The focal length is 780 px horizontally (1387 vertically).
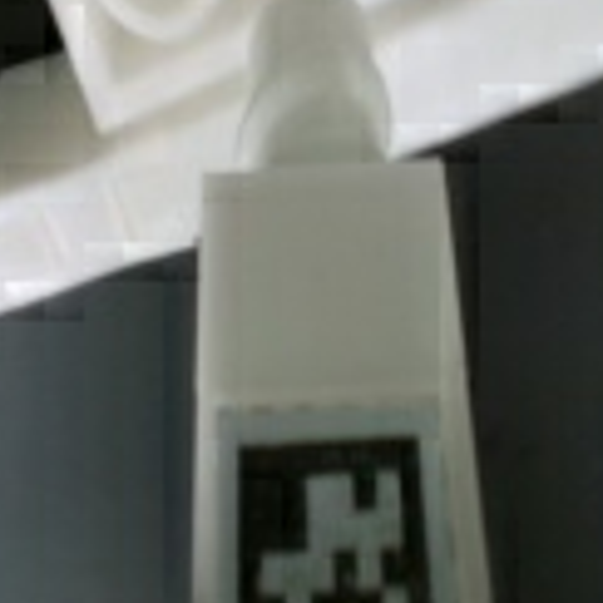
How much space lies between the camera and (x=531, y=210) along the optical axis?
9.46 inches

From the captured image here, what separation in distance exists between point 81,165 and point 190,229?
2.8 cm

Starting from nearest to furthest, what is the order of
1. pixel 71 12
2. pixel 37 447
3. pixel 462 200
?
pixel 71 12 < pixel 462 200 < pixel 37 447

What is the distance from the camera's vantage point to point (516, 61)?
0.595 ft

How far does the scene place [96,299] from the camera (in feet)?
0.822

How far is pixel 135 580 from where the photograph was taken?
31.7 cm

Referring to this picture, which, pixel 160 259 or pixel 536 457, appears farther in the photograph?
pixel 536 457

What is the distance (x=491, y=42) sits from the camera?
17.9cm

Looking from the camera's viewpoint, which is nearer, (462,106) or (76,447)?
(462,106)

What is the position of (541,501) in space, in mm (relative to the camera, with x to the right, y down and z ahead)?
(93, 44, 304)

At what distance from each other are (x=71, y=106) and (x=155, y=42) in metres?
0.032

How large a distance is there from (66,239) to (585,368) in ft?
0.576

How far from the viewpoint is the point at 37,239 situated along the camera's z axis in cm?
19.8

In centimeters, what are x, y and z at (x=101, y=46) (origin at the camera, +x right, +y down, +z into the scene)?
(-4.5, -3.2, 17.6)

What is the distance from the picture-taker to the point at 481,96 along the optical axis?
18.5 centimetres

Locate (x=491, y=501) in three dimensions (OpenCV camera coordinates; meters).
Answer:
(0.073, 0.044, 0.303)

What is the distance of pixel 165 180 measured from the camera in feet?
0.628

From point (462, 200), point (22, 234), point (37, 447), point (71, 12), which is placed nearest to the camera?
point (71, 12)

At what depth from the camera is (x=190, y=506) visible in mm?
297

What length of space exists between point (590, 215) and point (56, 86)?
0.158 m

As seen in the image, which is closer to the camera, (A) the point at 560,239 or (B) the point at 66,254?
(B) the point at 66,254

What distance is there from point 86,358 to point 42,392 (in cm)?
2.0

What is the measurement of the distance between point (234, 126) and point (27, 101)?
60 millimetres
